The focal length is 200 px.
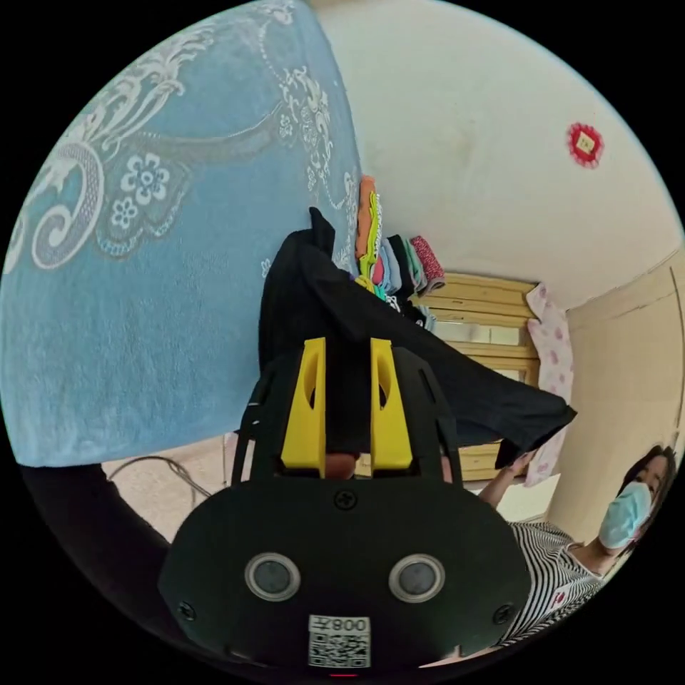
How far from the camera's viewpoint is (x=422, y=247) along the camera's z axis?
1271 millimetres

